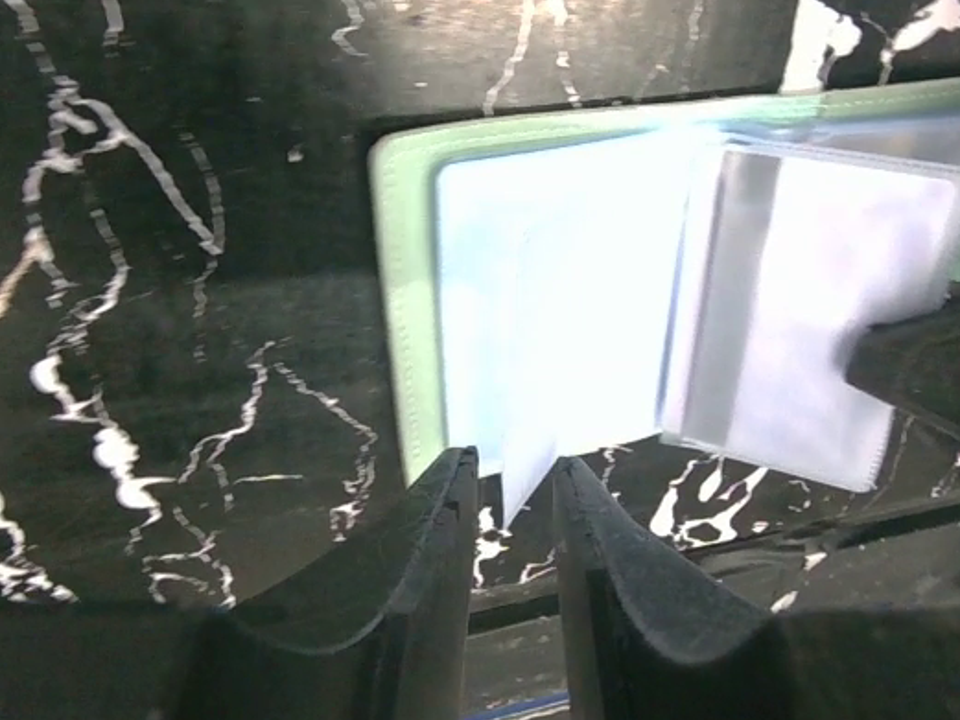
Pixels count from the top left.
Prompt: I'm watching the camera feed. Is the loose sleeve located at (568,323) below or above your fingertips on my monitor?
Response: Above

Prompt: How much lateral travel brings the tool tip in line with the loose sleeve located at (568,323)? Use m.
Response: 0.014 m to the right

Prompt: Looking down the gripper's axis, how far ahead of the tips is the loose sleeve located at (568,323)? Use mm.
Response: About 58 mm

